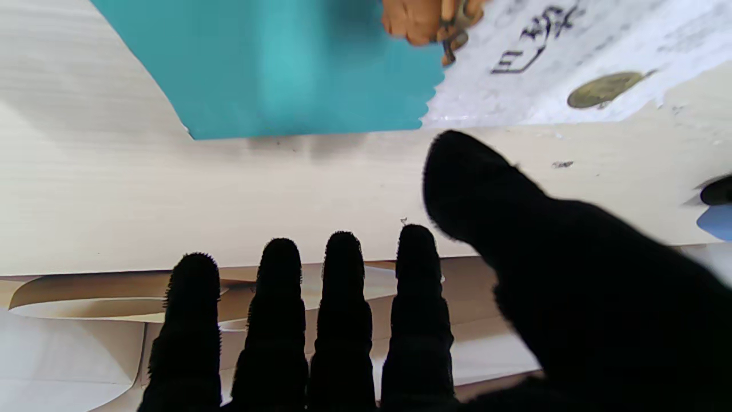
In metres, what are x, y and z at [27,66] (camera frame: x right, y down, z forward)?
(-0.117, -0.050, 0.110)

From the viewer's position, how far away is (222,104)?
136 millimetres

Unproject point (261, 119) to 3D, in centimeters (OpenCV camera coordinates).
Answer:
(-4.3, -4.0, 14.7)

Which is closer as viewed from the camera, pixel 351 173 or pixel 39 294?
pixel 351 173

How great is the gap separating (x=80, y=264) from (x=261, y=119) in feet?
1.03

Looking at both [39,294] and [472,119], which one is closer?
[472,119]

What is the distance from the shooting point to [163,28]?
10.1 cm

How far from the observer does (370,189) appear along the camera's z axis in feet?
0.74

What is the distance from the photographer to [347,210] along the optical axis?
25.9cm

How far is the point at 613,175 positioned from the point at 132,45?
0.32 metres

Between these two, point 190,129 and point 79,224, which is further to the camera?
point 79,224

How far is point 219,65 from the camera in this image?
11.7 cm

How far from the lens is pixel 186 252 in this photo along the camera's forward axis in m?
0.32

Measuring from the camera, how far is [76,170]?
0.566ft

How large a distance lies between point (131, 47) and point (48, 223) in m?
0.20

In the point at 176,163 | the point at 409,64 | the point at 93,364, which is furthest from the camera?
the point at 93,364

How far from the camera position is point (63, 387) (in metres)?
0.36

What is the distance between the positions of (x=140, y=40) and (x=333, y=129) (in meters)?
0.08

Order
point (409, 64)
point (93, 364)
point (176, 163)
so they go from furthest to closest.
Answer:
point (93, 364) → point (176, 163) → point (409, 64)

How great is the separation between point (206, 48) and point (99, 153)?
99 mm

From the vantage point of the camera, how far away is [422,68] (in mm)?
124

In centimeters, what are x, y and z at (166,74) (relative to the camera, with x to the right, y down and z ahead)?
(-7.1, -5.0, 11.9)

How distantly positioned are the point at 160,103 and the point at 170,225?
15.0cm
